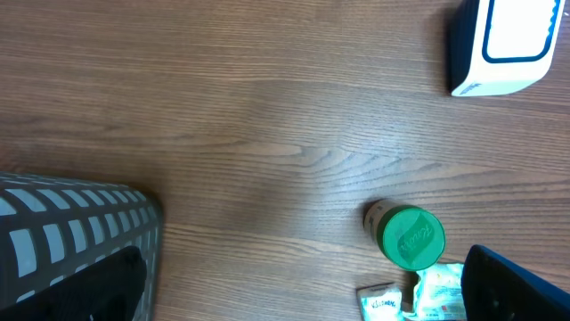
Move the jaws to point at the packet near (378, 297): how far each way? [cm]
11.5 centimeters right, 23.3 centimeters down
Does the grey basket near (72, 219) lie closer than 7.7 centimeters to the tips of the claw? Write 1 for yes and 0 for no.
0
Would the gripper have to move left or right to meet the jar lid?
right
